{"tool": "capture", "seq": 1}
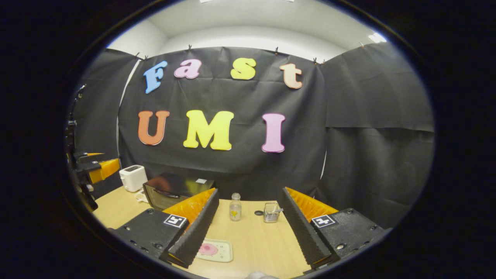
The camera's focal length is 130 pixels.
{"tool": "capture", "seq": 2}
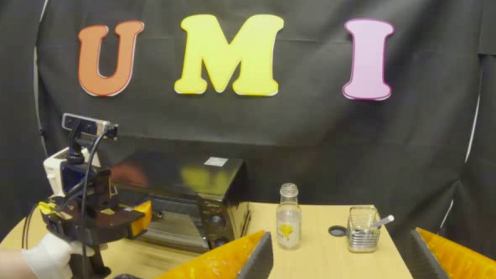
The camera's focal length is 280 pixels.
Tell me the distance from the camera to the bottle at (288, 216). 23.1 in
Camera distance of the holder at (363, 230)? 22.2 in
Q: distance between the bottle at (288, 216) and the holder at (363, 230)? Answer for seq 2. 7.3 in
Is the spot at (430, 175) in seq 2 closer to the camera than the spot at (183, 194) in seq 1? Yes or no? no
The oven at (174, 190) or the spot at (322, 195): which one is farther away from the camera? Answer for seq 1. the spot at (322, 195)
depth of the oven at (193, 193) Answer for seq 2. 21.2 in
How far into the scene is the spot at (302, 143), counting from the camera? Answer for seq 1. 34.7 in
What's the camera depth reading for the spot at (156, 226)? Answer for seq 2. 23.7 in
